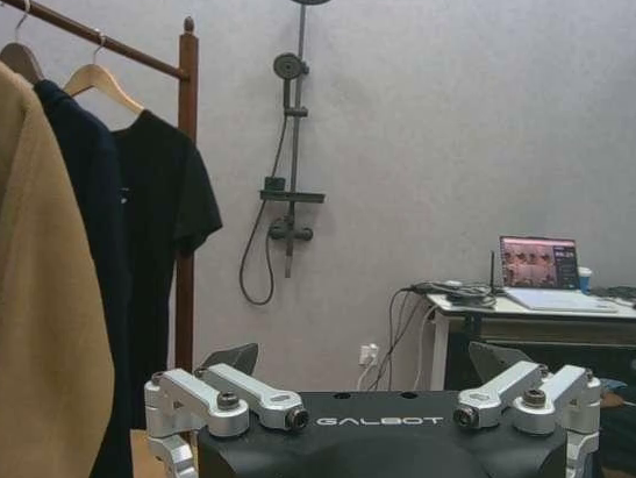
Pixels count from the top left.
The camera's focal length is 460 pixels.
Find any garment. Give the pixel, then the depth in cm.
(78, 264), 60 cm
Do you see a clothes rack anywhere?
Yes.
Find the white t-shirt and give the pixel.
Not in the image.
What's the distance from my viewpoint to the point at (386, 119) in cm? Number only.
204
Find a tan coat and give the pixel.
(37, 311)
